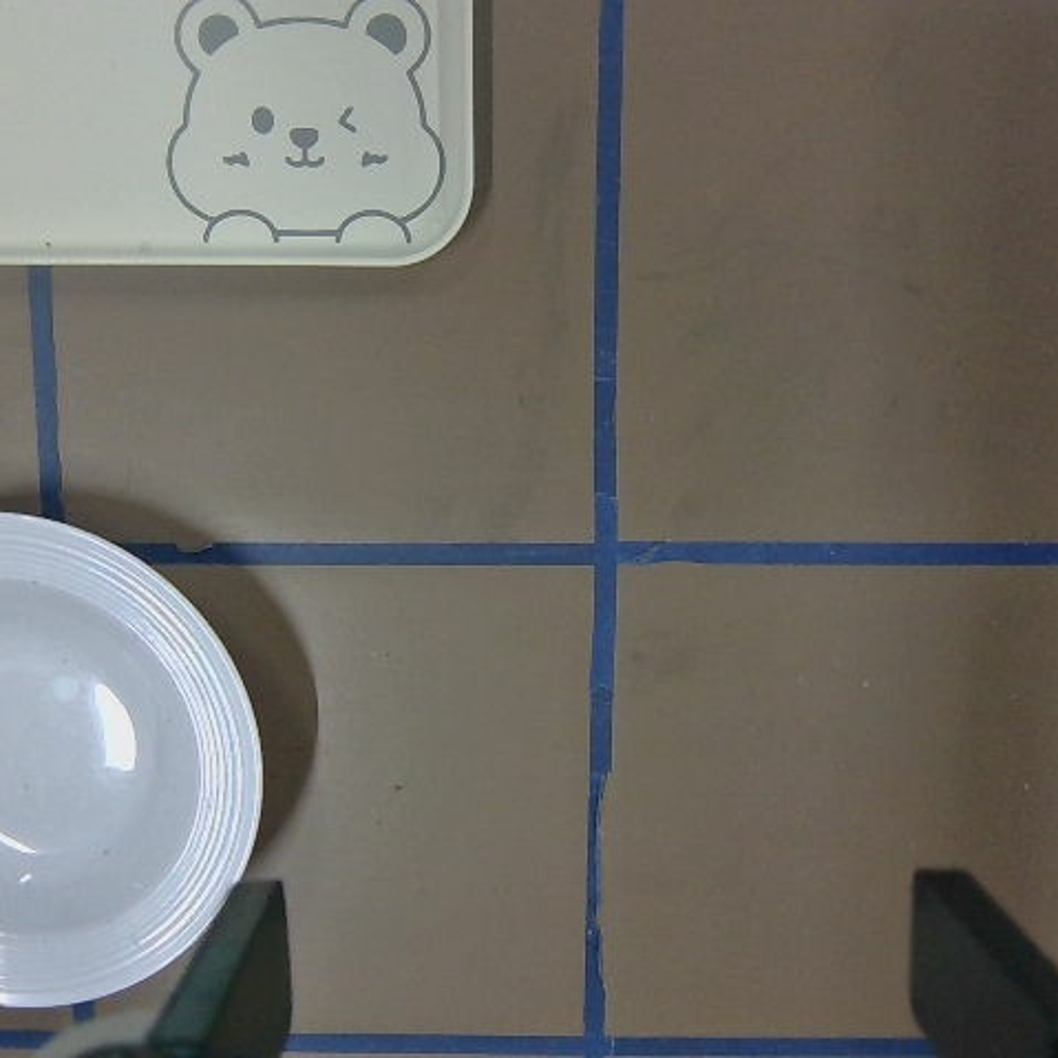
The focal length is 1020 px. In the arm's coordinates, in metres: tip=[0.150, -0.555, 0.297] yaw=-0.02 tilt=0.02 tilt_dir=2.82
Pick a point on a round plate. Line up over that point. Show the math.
Round plate: at (34, 758)
Spot straight below the gripper: (560, 600)
Error right in the image ≈ -0.242 m
Error up in the image ≈ -0.070 m
Image right, in the arm's axes = (cos(yaw), sin(yaw)) = (cos(-0.02), sin(-0.02)) = (1.000, -0.020)
Image up, in the arm's axes = (-sin(yaw), cos(yaw)) = (0.020, 1.000)
Move = error right × image right + error up × image up = -0.242 × (1.000, -0.020) + (-0.070) × (0.020, 1.000) = (-0.243, -0.065) m
Target = tip + move = (0.150, -0.555) + (-0.243, -0.065) = (-0.093, -0.620) m
Distance to move = √((-0.243)² + (-0.065)²) = 0.252 m
Lined up to begin with (within 0.02 m)? 0.252 ≥ 0.02, so no
